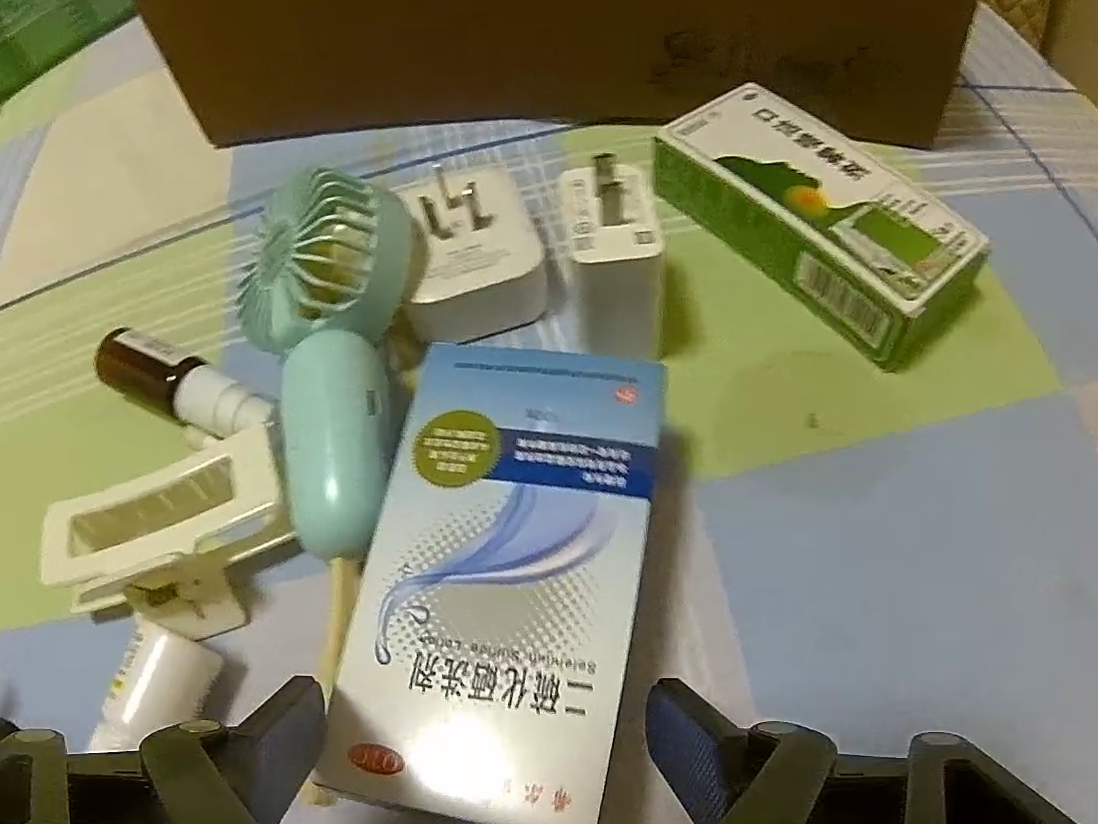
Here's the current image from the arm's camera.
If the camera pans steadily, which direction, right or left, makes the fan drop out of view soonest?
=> right
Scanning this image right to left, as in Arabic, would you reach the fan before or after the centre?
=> after
